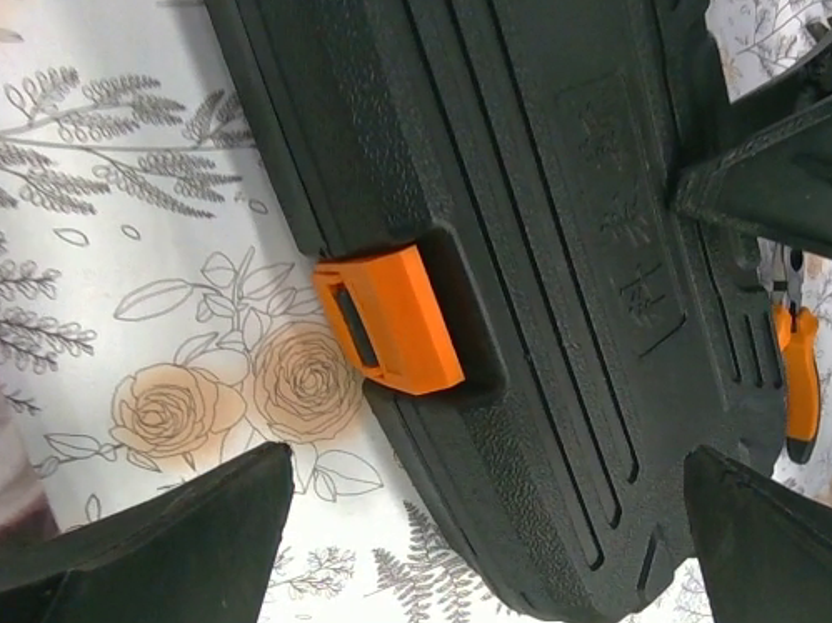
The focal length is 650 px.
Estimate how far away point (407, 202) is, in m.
0.146
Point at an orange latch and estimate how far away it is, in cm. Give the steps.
Location: (380, 302)
Opposite edges: (363, 259), (413, 393)
Apparent size = sqrt((413 - 363)^2 + (393 - 259)^2) = 143 px
Physical size: about 3.6 cm
Distance from the camera = focal length * physical size / apparent size = 650 * 3.6 / 143 = 16.4 cm
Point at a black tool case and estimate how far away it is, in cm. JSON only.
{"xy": [494, 119], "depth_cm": 15.2}
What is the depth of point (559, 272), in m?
0.170
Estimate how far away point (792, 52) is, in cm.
35.6
